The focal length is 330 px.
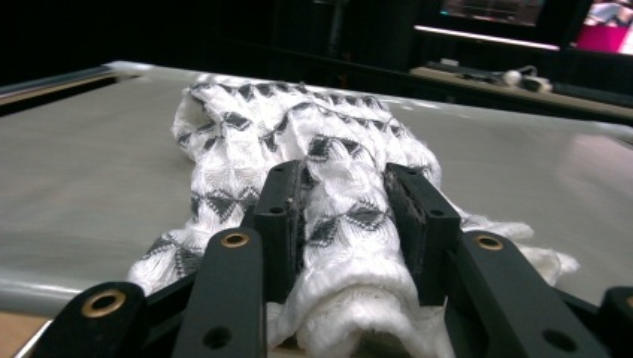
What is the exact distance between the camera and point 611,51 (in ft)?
3.886

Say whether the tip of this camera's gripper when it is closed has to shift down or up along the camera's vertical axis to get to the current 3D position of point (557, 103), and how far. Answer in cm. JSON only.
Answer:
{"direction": "up", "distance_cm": 24.3}

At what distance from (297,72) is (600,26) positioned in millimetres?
1199

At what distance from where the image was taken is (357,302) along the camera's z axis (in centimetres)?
7.3

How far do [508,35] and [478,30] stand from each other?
0.116m

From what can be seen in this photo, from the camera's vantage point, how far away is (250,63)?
1499 mm

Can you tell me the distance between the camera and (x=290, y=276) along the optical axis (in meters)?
0.079

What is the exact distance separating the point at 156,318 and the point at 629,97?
5.148 feet

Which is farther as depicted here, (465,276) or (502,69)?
(502,69)

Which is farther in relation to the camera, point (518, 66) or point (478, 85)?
point (518, 66)

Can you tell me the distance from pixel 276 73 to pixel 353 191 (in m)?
1.511

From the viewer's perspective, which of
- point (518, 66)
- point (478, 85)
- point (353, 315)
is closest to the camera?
point (353, 315)

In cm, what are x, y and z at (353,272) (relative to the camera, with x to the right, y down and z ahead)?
(0.8, 2.1, 7.4)

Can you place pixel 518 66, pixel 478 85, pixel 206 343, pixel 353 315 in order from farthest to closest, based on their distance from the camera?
pixel 518 66 > pixel 478 85 > pixel 353 315 > pixel 206 343

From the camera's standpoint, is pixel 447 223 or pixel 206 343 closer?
pixel 206 343

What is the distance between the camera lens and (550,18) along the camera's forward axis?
1.244 metres

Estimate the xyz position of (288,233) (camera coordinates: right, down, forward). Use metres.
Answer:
(-0.007, 0.013, 0.079)

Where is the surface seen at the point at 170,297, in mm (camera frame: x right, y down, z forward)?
(-29, 24, 65)

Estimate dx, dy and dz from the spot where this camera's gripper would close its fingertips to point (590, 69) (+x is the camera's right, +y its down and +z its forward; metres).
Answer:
(1.099, -0.449, 1.188)

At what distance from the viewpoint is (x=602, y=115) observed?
3.169 ft

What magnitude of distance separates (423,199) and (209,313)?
0.057m

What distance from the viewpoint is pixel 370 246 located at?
80mm

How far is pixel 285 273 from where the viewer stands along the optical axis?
7.8 cm

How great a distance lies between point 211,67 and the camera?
4.830 feet

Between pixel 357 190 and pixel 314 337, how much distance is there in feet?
0.134

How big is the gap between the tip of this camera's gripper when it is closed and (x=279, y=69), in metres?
1.501

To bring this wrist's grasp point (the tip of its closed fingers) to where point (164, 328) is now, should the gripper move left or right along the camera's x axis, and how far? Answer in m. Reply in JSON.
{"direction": "left", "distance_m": 0.037}
